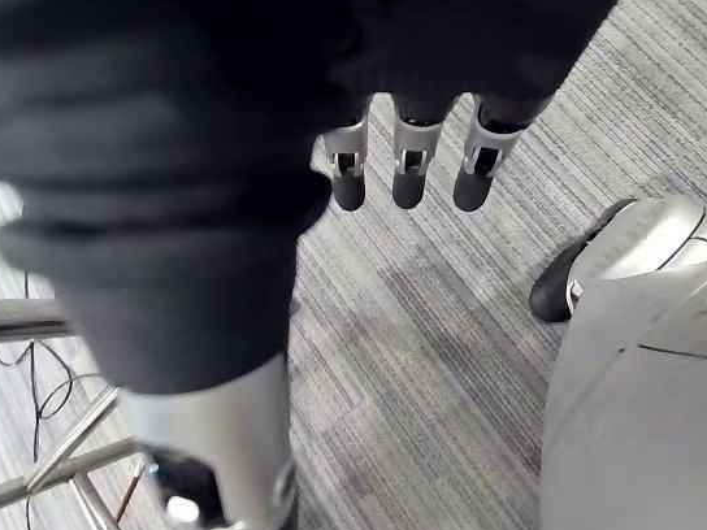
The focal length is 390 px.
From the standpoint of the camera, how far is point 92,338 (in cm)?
9.1

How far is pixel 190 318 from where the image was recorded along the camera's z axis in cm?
8.7

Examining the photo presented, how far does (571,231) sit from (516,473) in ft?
1.14

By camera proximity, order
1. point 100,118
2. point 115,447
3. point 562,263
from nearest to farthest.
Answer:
point 100,118 < point 562,263 < point 115,447

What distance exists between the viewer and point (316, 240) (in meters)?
0.68

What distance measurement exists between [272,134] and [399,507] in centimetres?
66.2

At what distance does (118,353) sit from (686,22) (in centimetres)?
72.4

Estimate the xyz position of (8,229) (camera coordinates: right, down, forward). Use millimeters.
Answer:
(-69, -7, 78)

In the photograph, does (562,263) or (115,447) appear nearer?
(562,263)

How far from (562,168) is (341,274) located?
35.9cm

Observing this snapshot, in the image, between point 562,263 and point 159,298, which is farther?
point 562,263

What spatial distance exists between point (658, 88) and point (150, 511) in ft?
3.58

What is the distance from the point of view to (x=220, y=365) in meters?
0.10

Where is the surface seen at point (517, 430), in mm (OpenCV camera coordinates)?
(232, 234, 550)

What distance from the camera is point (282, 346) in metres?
0.11

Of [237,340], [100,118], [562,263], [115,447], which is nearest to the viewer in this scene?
[100,118]

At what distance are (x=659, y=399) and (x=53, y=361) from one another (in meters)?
1.12

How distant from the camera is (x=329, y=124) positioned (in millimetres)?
67

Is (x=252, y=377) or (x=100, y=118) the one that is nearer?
(x=100, y=118)

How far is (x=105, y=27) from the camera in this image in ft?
0.18

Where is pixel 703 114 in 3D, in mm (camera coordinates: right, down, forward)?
(444, -190, 511)

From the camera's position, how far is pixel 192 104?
0.188 ft

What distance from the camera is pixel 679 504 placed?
0.12 meters
